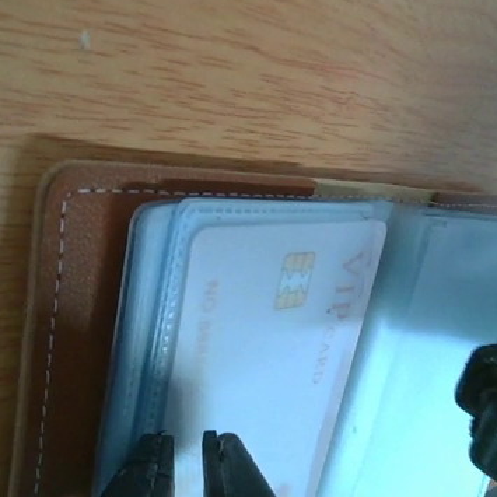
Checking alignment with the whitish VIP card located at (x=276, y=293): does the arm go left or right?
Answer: Right
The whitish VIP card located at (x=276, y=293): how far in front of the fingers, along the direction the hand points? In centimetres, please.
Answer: Approx. 1.6 centimetres
